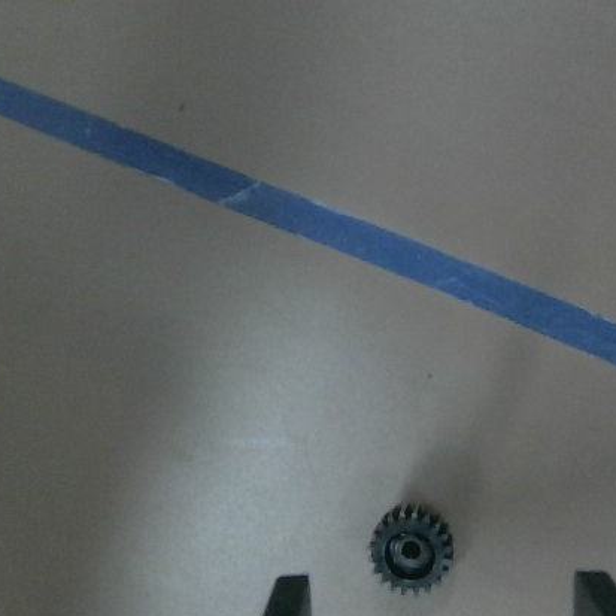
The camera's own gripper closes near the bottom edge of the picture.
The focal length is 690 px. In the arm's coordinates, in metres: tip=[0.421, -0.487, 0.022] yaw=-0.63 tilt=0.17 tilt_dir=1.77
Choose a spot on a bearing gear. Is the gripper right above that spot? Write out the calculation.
Bearing gear: at (410, 545)
Going straight down, the gripper lands at: (447, 581)
Offset right in the picture ≈ -0.009 m
Offset up in the picture ≈ 0.011 m
Picture right, in the arm's axes = (cos(yaw), sin(yaw)) = (cos(-0.63), sin(-0.63)) = (0.808, -0.589)
Picture up, in the arm's axes = (-sin(yaw), cos(yaw)) = (0.589, 0.808)
Move = offset right × picture right + offset up × picture up = -0.009 × (0.808, -0.589) + 0.011 × (0.589, 0.808) = (-0.001, 0.014) m
Target = tip + move = (0.421, -0.487) + (-0.001, 0.014) = (0.420, -0.473) m
Length of the move = √((-0.001)² + 0.014²) = 0.014 m
Lined up (within 0.02 m)? 0.014 < 0.02, so yes
